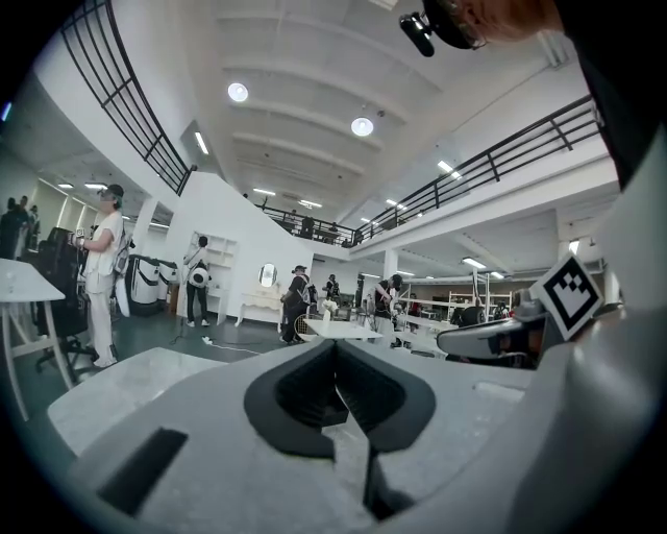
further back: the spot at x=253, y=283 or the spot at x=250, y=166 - the spot at x=250, y=166
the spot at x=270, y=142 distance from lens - 4.88 m
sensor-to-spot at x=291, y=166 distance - 6.15 m
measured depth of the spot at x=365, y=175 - 6.25 m
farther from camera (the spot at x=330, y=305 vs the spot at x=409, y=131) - the spot at x=409, y=131
